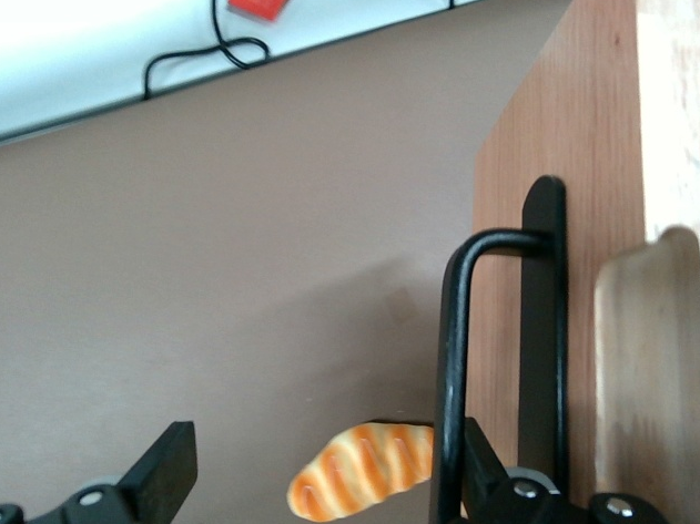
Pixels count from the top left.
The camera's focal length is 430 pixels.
From the lens, the spot at pixel (510, 445) is about 164 millimeters away.
From the lens, the spot at pixel (523, 39) is about 460 millimeters away.
From the lens, the spot at pixel (73, 248) is about 398 millimeters away.
From the lens, the spot at pixel (243, 306) is about 391 millimeters away.
From the lens, the spot at pixel (642, 277) is about 118 millimeters away.
From the lens, the spot at pixel (150, 360) is about 378 millimeters away.
Looking through the camera, the spot at pixel (119, 327) is about 384 millimeters away.
The Euclidean distance from the spot at pixel (150, 360) to the spot at pixel (510, 445) measures 321 millimeters.
